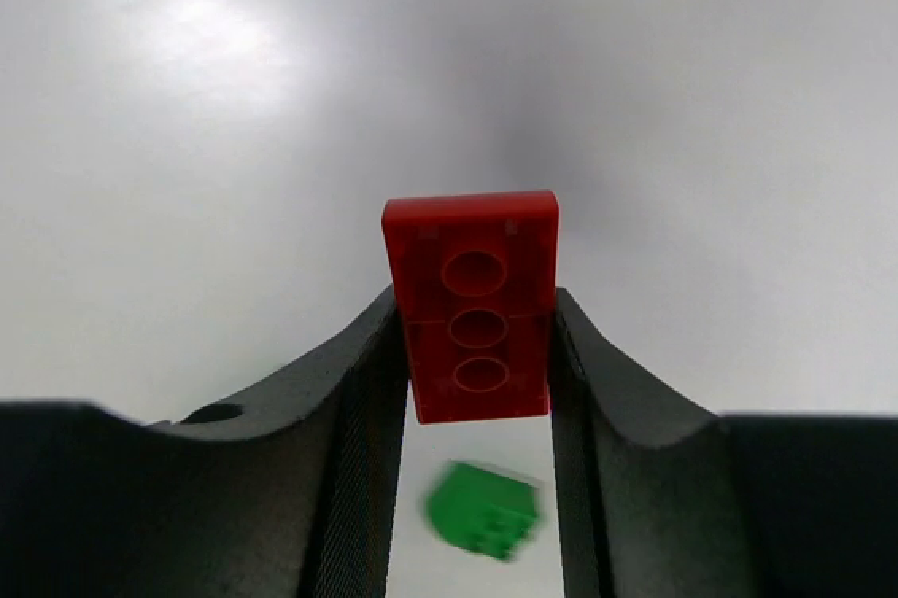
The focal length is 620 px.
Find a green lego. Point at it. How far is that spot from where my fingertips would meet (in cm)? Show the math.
Where the fingertips would meet: at (481, 294), depth ≈ 14.9 cm
Green lego: at (482, 511), depth ≈ 28.6 cm
Forward = object depth - fingertip depth = 28.6 - 14.9 = 13.7 cm
Right of the fingertips ≈ -0.5 cm
Down from the fingertips ≈ 11.7 cm
Total distance = √(forward² + right² + down²) = √(13.7² + (-0.5)² + 11.7²) = 18.0 cm
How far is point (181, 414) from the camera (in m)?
0.257
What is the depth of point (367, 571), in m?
0.098
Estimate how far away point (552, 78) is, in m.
0.219
